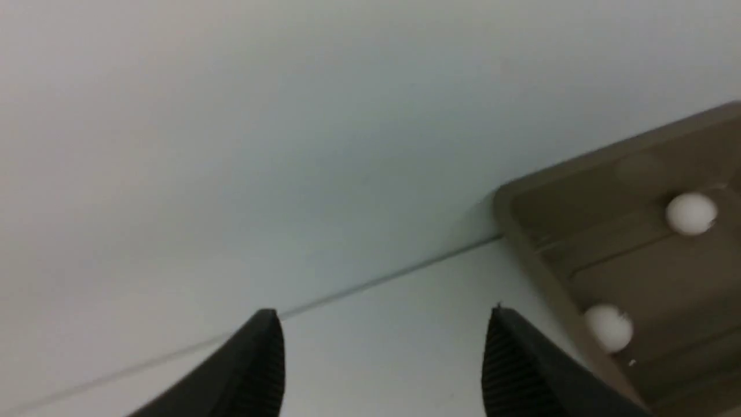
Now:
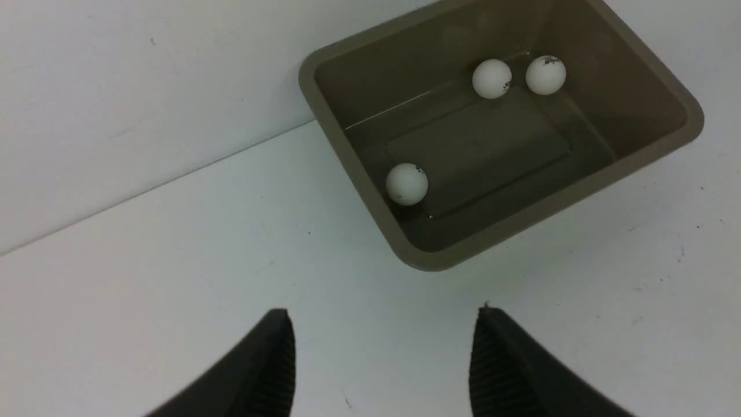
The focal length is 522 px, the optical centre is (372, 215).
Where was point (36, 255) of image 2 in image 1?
hidden
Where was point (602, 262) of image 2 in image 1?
out of view
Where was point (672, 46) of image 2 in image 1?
out of view
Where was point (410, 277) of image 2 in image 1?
out of view
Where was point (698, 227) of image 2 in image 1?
out of view
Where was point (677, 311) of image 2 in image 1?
out of view
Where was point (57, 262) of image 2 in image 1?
hidden
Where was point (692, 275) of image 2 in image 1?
out of view
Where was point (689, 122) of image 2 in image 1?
out of view
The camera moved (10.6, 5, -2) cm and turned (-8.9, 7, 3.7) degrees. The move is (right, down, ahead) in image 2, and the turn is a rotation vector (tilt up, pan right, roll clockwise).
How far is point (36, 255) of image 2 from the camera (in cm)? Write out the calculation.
Same point in image 1: hidden, so can't triangulate
Depth ≈ 46.6 cm
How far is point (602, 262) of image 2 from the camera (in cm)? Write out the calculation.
Same point in image 1: out of view, so can't triangulate
Depth ≈ 48.4 cm
